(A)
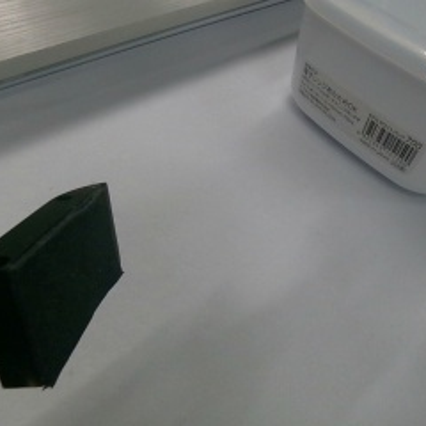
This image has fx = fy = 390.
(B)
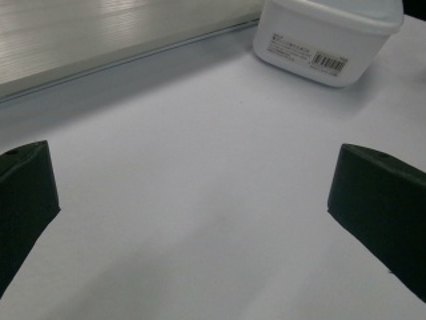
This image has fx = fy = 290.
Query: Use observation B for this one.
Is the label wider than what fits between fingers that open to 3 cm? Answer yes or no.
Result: no
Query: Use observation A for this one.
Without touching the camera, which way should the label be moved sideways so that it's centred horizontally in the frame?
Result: left
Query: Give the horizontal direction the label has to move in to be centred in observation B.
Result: left
